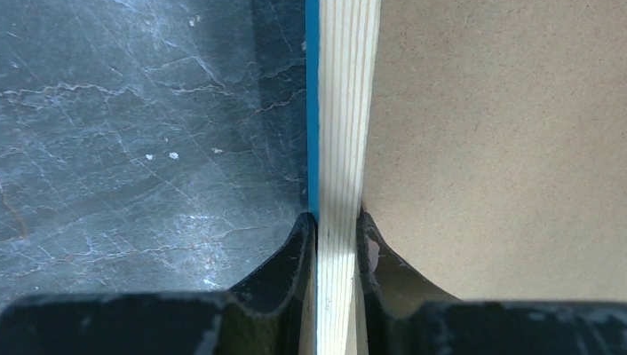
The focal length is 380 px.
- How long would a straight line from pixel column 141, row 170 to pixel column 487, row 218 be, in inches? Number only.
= 5.5
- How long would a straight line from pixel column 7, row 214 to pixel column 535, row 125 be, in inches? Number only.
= 7.2
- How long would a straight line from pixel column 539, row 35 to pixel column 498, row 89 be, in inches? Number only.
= 0.8
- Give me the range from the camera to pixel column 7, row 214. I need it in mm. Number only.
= 132
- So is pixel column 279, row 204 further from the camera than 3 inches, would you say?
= yep
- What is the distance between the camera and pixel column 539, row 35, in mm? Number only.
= 111
